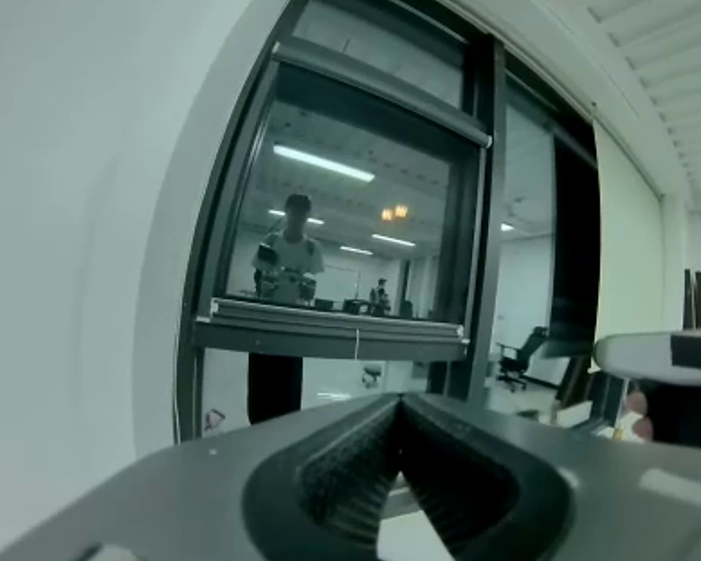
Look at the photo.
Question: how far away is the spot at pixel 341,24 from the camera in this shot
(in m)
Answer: 0.762 meters

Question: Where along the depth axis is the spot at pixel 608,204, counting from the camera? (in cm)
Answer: 102.6 centimeters

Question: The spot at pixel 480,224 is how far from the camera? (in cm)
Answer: 78.6 centimeters

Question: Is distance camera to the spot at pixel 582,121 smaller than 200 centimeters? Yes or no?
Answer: yes

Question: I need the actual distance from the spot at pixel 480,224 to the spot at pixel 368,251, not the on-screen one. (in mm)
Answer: 379 millimeters

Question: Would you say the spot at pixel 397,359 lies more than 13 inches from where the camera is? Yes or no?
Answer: yes

